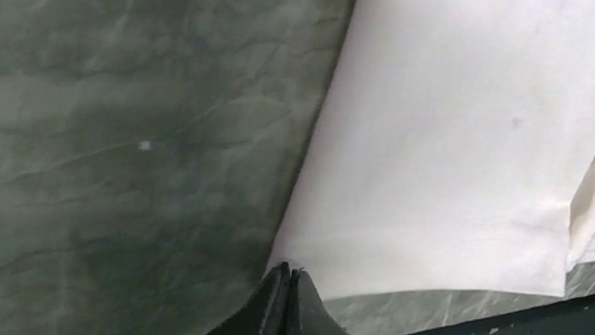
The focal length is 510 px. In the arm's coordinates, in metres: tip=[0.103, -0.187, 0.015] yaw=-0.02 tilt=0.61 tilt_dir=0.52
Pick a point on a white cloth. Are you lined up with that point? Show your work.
White cloth: pixel (511, 20)
Spot straight below the gripper: (279, 266)
Error right in the picture ≈ 0.075 m
Error up in the picture ≈ 0.065 m
Picture right, in the arm's axes = (cos(yaw), sin(yaw)) = (cos(-0.02), sin(-0.02)) = (1.000, -0.020)
Picture up, in the arm's axes = (-sin(yaw), cos(yaw)) = (0.020, 1.000)
Move = error right × picture right + error up × picture up = 0.075 × (1.000, -0.020) + 0.065 × (0.020, 1.000) = (0.076, 0.064) m
Goal = tip + move = (0.103, -0.187) + (0.076, 0.064) = (0.179, -0.123) m
Distance to move = √(0.076² + 0.064²) = 0.099 m
Lined up (within 0.02 m)? 0.099 ≥ 0.02, so no
